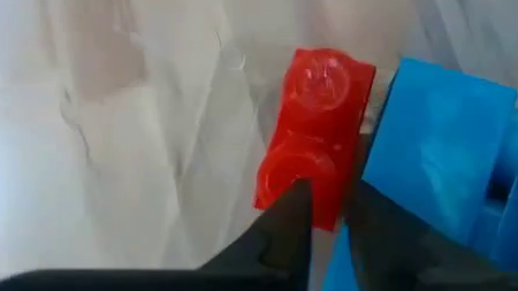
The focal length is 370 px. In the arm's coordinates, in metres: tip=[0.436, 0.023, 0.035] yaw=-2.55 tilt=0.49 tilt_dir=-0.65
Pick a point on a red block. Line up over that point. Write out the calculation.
Red block: at (314, 140)
Going straight down, the gripper lands at: (332, 196)
Offset right in the image ≈ -0.005 m
Offset up in the image ≈ 0.016 m
Image right, in the arm's axes = (cos(yaw), sin(yaw)) = (cos(-2.55), sin(-2.55)) = (-0.830, -0.558)
Image up, in the arm's axes = (-sin(yaw), cos(yaw)) = (0.558, -0.830)
Move = offset right · image right + offset up · image up = -0.005 · (-0.830, -0.558) + 0.016 · (0.558, -0.830) = (0.013, -0.010) m
New position = tip + move = (0.436, 0.023) + (0.013, -0.010) = (0.449, 0.013) m
Length of the move = √(0.013² + (-0.010)²) = 0.016 m
Lined up before moving (within 0.02 m)? 0.016 < 0.02, so yes
